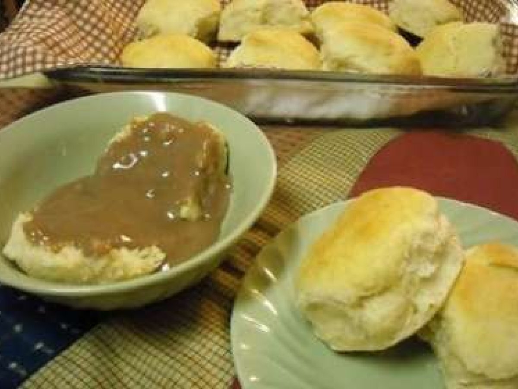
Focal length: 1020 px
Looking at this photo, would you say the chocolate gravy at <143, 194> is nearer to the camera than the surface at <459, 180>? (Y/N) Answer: Y
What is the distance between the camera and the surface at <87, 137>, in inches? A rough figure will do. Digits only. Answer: 20
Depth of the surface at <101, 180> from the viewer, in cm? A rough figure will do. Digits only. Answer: 47
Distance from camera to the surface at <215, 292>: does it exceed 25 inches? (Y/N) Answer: N
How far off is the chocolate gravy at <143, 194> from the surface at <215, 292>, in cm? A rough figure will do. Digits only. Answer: 6
